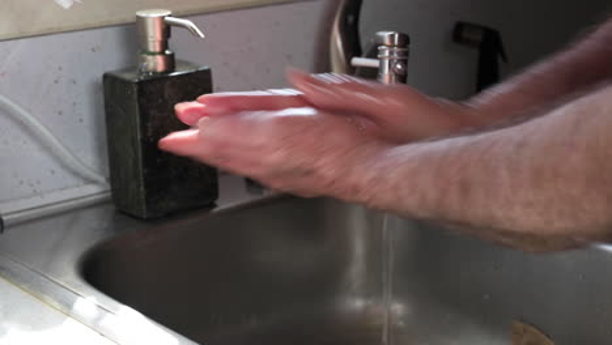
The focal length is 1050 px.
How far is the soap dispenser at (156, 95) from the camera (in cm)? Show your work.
Opposite edges: (152, 9), (162, 216)
Physical size: about 20.8 cm
Size in pixels = sqrt((162 - 152)^2 + (216 - 9)^2) = 207 px
Distance from the camera = focal length * physical size / size in pixels = 1050 * 20.8 / 207 = 105.5 cm
